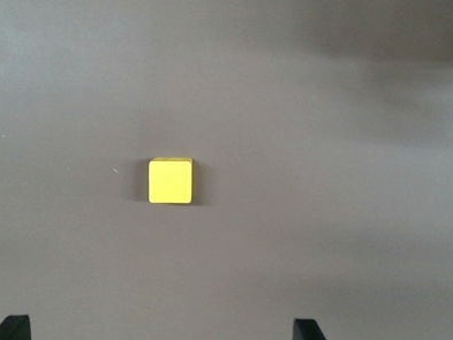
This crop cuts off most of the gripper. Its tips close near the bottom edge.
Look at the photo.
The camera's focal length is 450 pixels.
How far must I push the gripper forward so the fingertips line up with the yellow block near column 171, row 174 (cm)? Around 36.1 centimeters.
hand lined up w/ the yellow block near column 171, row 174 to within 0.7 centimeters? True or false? False.
